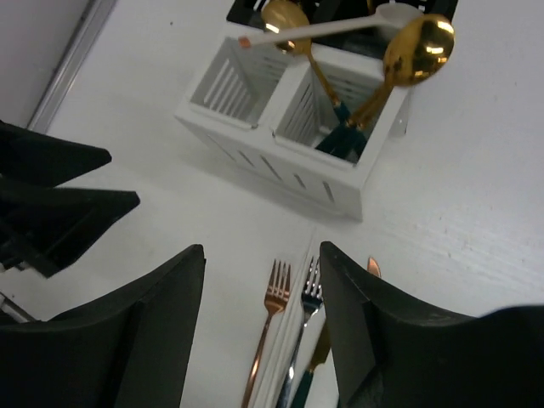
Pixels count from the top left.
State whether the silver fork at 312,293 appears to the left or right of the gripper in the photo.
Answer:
Right
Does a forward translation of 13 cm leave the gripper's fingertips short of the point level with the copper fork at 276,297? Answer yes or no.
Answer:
No
